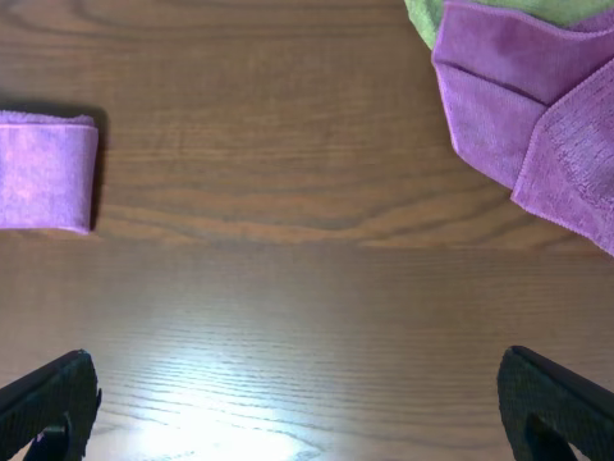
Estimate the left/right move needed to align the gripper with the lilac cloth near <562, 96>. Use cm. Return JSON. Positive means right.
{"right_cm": 21.0}

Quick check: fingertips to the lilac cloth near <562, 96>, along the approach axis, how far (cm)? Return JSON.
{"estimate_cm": 26.2}

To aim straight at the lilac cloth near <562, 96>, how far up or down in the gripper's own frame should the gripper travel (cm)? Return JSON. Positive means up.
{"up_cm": 3.2}

